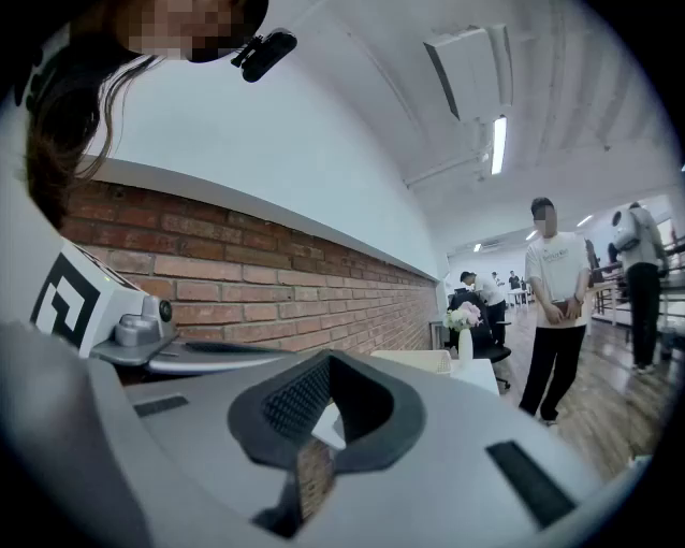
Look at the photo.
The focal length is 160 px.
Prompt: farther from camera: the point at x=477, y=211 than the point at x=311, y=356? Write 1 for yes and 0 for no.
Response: 1

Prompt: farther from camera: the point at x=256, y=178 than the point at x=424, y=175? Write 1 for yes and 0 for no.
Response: 0

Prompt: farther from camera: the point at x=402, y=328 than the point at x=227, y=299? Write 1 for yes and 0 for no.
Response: 1

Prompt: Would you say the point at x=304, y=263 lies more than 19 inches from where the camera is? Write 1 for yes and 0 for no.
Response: 1

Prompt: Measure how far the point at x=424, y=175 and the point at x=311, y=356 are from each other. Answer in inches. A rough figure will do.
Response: 108

